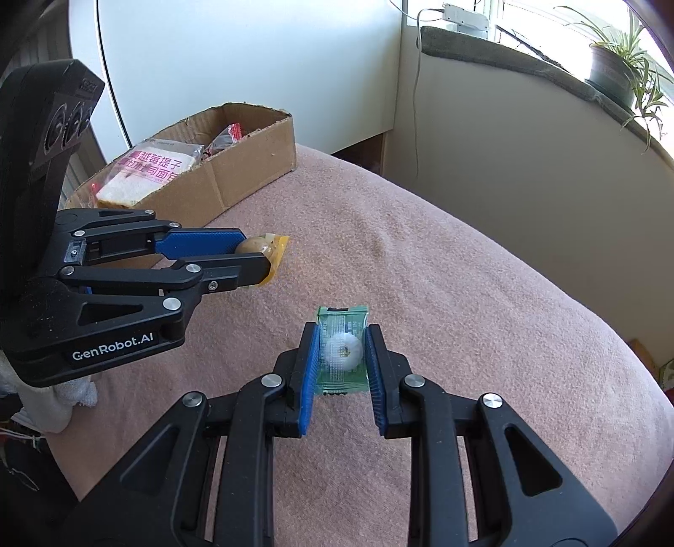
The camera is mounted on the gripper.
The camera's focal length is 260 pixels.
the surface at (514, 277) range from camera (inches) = 6.9
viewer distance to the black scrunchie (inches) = Not visible.
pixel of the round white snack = (342, 351)
